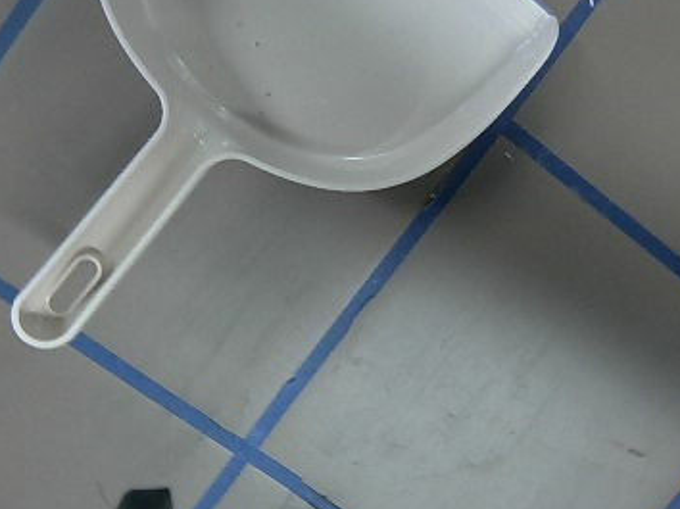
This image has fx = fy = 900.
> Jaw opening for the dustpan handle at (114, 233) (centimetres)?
The dustpan handle at (114, 233): about 3.3 centimetres.
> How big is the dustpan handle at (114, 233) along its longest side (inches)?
I'd guess 4.8 inches.
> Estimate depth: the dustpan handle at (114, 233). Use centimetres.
The depth is 42.1 centimetres.
